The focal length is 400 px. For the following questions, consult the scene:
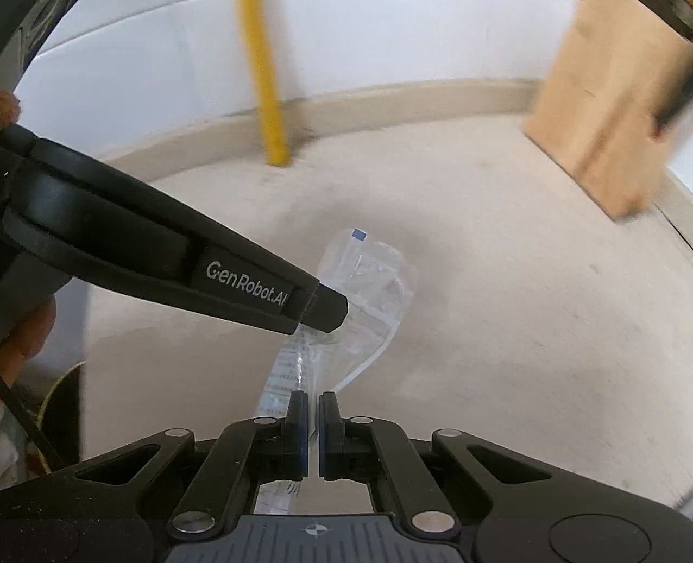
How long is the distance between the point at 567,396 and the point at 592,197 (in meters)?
0.20

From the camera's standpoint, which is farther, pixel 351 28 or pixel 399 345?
pixel 351 28

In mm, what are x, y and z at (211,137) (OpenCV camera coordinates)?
(-133, -147, 375)

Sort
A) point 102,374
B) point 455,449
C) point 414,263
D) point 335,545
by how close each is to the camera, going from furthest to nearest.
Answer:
1. point 414,263
2. point 102,374
3. point 455,449
4. point 335,545

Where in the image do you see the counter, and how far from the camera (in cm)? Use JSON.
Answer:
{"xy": [534, 295], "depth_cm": 23.4}

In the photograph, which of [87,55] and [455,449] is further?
[87,55]

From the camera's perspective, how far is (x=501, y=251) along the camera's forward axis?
0.26m

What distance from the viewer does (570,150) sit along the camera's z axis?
13.90 inches

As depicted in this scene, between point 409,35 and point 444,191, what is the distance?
0.23 meters

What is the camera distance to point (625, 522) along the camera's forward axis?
47 mm

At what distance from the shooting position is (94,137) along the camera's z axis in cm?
35.2

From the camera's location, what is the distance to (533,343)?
212 millimetres

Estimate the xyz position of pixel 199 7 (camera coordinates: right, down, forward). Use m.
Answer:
(-0.134, -0.265, 0.304)

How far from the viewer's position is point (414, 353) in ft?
0.69

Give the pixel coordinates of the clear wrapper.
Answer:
(360, 289)

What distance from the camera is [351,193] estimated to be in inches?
11.89

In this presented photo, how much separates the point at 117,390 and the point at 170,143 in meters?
0.28

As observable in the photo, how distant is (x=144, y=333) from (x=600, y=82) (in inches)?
17.36

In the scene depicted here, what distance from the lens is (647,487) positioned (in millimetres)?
154
